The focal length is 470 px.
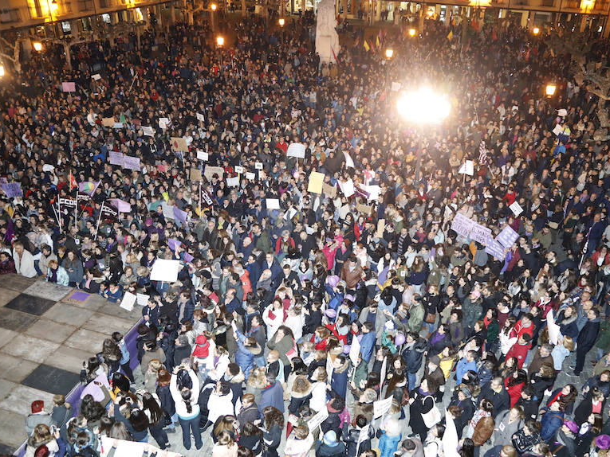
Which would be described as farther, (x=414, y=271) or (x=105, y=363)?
(x=414, y=271)

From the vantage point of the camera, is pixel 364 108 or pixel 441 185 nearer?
pixel 441 185

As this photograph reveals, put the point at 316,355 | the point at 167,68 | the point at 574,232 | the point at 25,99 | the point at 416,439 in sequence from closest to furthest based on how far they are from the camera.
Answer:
the point at 416,439
the point at 316,355
the point at 574,232
the point at 25,99
the point at 167,68

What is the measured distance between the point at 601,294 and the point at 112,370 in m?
9.47

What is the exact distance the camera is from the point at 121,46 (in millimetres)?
27238

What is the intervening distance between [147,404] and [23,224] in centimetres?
653

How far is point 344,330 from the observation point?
25.6ft

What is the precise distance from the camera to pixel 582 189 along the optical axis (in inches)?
482

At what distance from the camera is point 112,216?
1191 centimetres

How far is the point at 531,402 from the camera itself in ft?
20.8

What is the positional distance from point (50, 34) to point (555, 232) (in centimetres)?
3586

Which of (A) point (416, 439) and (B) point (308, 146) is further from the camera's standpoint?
(B) point (308, 146)

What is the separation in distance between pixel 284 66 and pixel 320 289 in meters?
16.7

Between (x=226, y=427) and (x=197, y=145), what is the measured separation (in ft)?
38.2

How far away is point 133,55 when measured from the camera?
1007 inches

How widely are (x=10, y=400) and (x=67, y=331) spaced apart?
5.15 feet

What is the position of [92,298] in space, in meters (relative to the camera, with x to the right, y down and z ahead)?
(-4.36, 1.43, 9.81)

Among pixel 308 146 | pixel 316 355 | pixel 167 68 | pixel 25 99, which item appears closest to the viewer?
pixel 316 355

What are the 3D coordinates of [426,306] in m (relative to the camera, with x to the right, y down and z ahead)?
(2.23, 1.44, 8.55)

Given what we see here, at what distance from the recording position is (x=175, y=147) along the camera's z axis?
15.1 meters

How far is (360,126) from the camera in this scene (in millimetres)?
16218

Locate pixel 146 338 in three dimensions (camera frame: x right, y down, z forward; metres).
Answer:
(-2.52, 1.76, 7.58)

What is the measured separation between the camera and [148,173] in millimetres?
13581
